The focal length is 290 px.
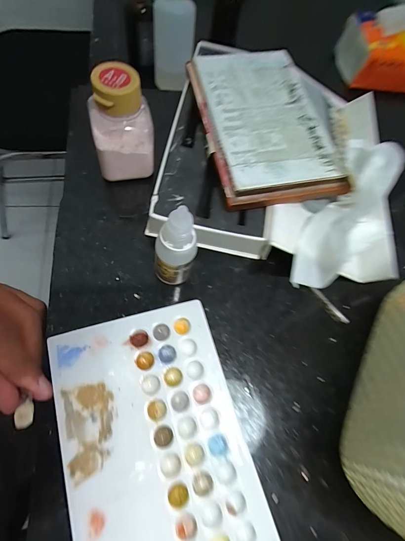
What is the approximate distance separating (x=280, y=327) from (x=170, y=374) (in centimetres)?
8.5

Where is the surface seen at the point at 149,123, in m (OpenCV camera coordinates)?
(-0.037, -0.101, 0.199)

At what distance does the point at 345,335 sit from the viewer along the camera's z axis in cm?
20.6

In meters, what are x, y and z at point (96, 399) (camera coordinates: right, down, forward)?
(-0.059, 0.071, 0.159)

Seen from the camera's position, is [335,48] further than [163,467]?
Yes

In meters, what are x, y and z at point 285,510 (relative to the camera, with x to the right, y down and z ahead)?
(0.046, 0.134, 0.162)

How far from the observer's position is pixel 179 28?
325 millimetres

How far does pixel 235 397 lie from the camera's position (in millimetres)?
181

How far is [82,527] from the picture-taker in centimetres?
13.7

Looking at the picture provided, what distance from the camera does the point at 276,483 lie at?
0.545 ft

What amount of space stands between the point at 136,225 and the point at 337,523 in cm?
22.4

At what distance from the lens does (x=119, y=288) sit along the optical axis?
0.20 meters

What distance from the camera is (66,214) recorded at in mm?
210

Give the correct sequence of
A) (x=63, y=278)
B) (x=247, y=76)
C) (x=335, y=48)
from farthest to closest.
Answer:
1. (x=335, y=48)
2. (x=247, y=76)
3. (x=63, y=278)

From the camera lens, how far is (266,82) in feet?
0.79

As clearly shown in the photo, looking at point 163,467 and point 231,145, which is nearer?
point 163,467

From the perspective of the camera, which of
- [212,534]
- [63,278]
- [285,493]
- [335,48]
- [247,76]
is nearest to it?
[212,534]

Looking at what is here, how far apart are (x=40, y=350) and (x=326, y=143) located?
0.24 meters

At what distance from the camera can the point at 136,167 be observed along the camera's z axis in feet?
0.73

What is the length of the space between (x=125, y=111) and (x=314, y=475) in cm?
25.2

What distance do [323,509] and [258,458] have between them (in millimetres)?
45

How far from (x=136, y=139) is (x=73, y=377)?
157mm
